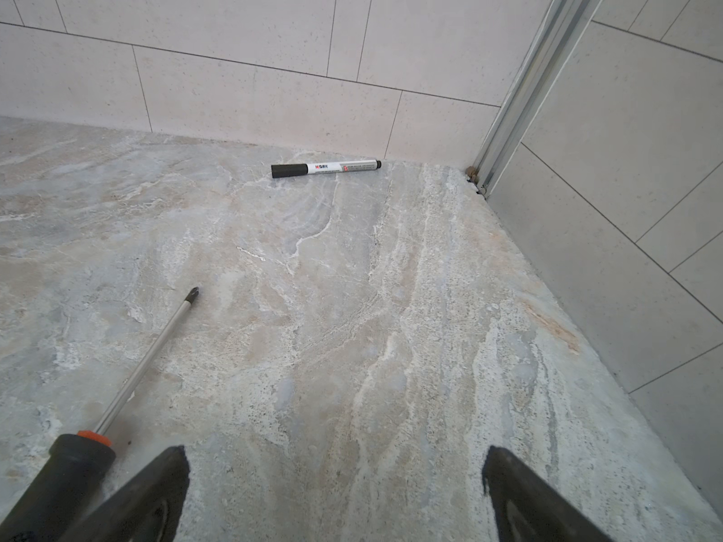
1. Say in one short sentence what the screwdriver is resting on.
The screwdriver is resting on a stone-patterned surface.
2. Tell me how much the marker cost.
I can't tell the marker's price from a photo.
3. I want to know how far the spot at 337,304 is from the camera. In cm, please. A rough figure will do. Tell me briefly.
The depth is 24cm.
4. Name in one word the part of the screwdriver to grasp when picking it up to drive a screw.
Handle
